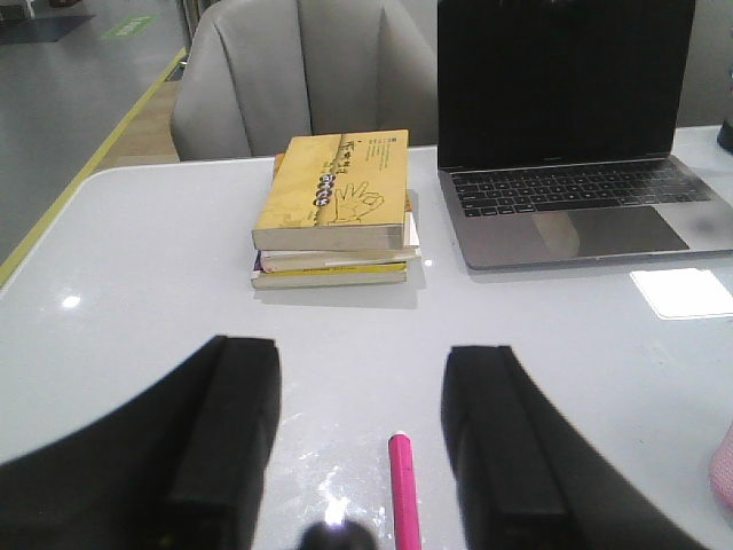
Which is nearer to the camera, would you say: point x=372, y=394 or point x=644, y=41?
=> point x=372, y=394
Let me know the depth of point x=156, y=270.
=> 595 mm
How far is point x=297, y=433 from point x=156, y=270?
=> 270 mm
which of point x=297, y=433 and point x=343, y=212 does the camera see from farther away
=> point x=343, y=212
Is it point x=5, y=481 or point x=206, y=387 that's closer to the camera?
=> point x=5, y=481
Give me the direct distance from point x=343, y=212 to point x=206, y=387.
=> 451 mm
